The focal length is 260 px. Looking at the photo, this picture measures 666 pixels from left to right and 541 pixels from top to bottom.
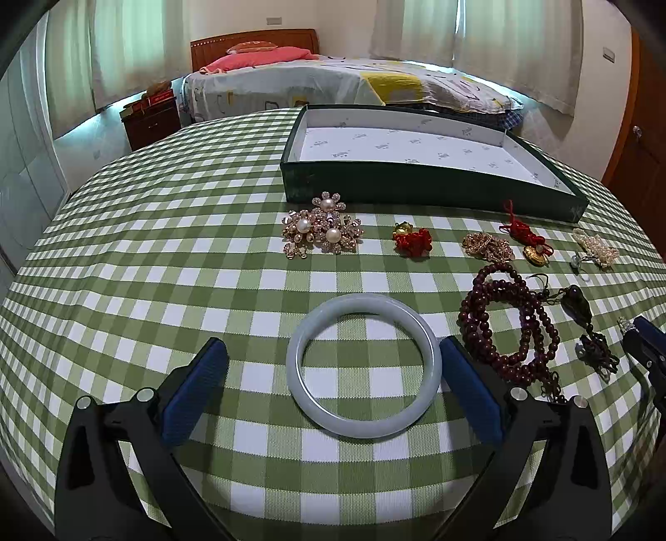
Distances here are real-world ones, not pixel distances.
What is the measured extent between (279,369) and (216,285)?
0.066 m

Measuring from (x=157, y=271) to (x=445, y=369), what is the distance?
0.183 meters

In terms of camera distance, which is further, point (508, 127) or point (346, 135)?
point (508, 127)

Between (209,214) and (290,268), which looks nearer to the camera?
(290,268)

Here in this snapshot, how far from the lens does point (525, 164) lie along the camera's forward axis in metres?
0.280

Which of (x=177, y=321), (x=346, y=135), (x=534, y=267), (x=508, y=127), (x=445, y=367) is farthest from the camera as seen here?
(x=508, y=127)

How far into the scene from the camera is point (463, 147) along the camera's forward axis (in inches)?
11.98

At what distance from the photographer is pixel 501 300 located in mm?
132

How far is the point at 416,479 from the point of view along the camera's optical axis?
73 mm

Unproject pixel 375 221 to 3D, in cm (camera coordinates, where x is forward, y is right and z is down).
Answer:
(18.1, 3.0, -3.4)

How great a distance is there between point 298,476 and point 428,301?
0.109 meters

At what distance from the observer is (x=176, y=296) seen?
134 mm

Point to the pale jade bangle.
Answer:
(362, 364)

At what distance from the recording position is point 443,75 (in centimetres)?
96.9

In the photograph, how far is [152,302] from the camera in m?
0.131

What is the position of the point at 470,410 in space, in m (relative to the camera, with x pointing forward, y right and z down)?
(0.074, 0.050, 0.052)

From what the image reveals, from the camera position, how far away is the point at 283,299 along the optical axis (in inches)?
5.34

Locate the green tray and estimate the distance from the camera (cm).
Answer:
(416, 183), 17.9 cm

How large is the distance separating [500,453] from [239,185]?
25.2 cm
